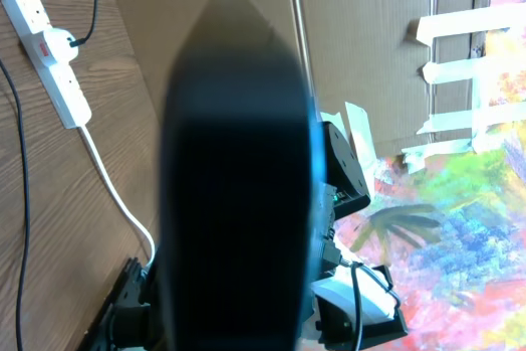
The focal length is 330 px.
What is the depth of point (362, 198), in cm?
23.8
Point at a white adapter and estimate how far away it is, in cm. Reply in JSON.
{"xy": [46, 40], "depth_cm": 46.8}
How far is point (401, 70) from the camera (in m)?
0.84
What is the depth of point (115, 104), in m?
0.73
